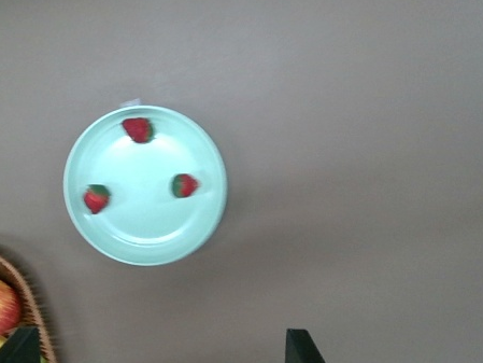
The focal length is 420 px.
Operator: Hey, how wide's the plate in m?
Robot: 0.200m
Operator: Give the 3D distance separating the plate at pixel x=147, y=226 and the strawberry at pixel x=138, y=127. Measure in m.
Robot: 0.128m
